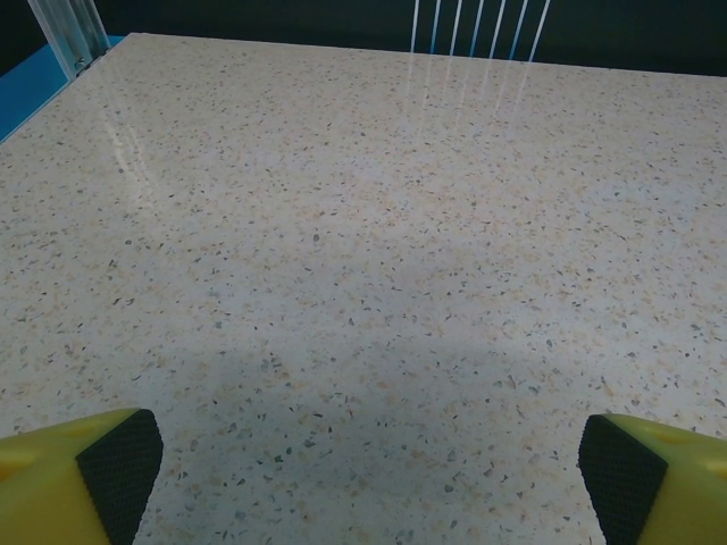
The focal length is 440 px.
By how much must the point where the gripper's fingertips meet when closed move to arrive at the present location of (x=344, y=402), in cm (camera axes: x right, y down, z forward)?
(-0.9, 1.9, 8.6)

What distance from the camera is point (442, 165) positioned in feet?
0.941

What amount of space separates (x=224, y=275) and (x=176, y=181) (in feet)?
0.285

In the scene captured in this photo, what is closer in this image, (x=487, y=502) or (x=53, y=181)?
(x=487, y=502)

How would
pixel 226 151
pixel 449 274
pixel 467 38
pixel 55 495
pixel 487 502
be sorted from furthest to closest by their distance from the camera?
pixel 467 38
pixel 226 151
pixel 449 274
pixel 487 502
pixel 55 495

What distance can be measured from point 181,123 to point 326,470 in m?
0.262

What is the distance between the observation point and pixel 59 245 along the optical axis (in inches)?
9.12

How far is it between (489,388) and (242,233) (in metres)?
0.148

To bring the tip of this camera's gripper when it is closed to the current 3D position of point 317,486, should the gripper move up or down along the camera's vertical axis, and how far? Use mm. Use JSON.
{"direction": "down", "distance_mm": 43}

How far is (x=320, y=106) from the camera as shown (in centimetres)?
33.2

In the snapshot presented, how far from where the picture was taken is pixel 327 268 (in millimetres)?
226

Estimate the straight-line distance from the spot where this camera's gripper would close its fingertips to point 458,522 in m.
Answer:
0.083

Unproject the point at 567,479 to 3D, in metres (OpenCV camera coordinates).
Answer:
(0.075, 0.076, 0.161)

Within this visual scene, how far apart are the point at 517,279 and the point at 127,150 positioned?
257mm

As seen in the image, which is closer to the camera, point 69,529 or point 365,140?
point 69,529

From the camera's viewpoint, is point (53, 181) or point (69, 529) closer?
point (69, 529)

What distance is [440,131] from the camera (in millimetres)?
314

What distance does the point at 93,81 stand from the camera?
1.152 feet

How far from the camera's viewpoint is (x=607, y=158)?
297 millimetres

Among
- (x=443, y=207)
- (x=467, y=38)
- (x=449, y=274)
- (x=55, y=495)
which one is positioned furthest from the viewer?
(x=467, y=38)

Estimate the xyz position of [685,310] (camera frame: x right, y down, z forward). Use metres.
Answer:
(0.157, 0.019, 0.214)

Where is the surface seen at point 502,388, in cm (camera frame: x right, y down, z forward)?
(5.8, 4.9, 18.4)

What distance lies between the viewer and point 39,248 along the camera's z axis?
230 millimetres

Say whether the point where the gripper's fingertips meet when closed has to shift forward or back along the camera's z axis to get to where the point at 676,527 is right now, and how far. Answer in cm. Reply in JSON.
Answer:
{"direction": "back", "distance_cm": 2.8}

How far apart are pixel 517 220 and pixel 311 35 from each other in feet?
0.953

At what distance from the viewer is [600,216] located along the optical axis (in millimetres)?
257

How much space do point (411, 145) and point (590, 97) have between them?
0.169m
